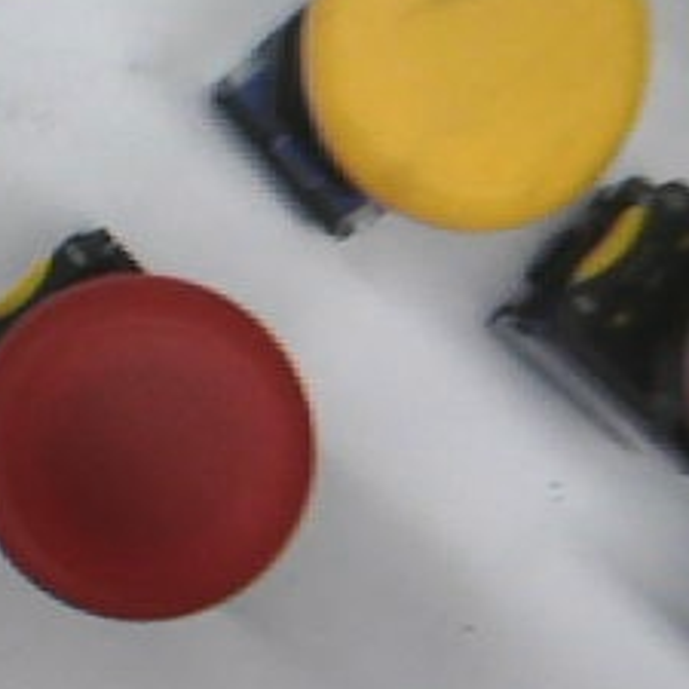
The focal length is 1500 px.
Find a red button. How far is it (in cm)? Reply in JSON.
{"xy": [145, 457], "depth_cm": 16.3}
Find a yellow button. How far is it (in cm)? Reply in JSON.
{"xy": [479, 32], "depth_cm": 16.0}
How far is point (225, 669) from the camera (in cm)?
24.7
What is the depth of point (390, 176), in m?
0.163
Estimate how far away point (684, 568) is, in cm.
25.2
